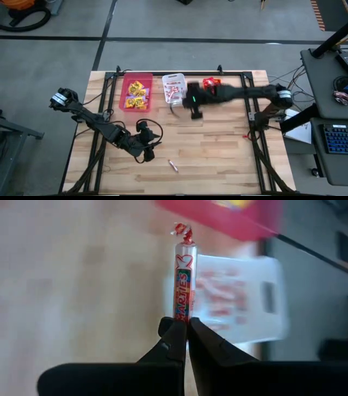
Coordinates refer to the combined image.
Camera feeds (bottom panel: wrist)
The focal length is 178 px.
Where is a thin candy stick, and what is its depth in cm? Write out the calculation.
Pixel: (184, 271)
Endpoints: (175, 273), (195, 272)
Size in the image = √((195 - 175)² + (273 - 272)²) = 20 px
True size ≈ 1.2 cm
Depth = focal length · true size / size in the image = 178 · 1.2 / 20 = 10.7 cm
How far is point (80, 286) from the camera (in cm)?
24.9
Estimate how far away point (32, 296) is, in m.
0.225
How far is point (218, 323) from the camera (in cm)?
32.7
